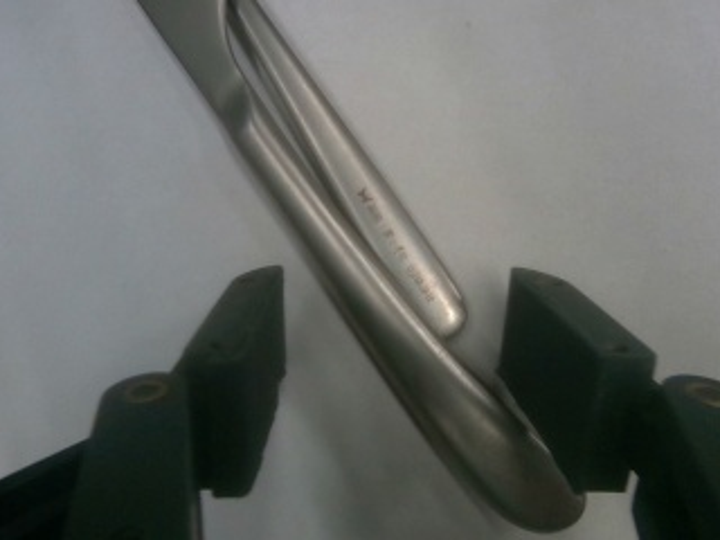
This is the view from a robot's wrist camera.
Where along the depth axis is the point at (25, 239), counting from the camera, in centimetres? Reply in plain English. The distance from the camera to the point at (25, 239) is 11.7 centimeters.
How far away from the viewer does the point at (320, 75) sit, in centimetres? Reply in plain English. Relative to the camera, the point at (320, 75) sits at a depth of 12.4 centimeters.
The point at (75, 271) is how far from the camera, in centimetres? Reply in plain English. Along the camera's viewing axis, the point at (75, 271) is 11.5 centimeters out.
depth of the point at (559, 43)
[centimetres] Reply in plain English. From the lens, the point at (559, 43) is about 12.4 centimeters away.
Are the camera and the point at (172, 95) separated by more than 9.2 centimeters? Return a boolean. True
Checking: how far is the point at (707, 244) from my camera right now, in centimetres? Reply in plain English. The image puts the point at (707, 244) at a depth of 11.4 centimeters.
